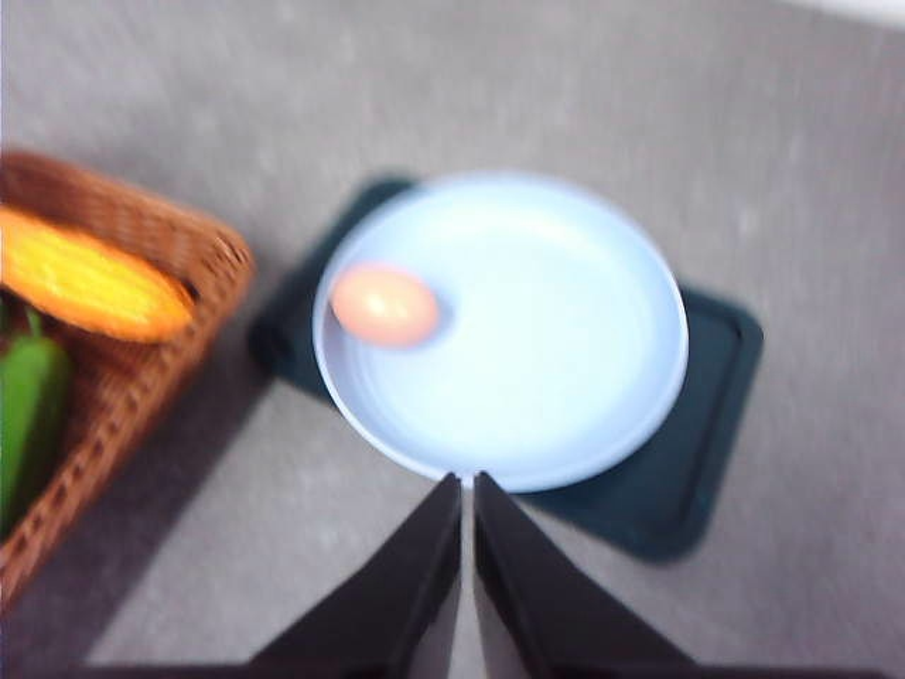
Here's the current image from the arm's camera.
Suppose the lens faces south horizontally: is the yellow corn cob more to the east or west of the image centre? east
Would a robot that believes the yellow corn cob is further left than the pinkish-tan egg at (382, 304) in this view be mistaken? no
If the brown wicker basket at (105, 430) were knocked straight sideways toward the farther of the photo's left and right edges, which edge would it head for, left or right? right
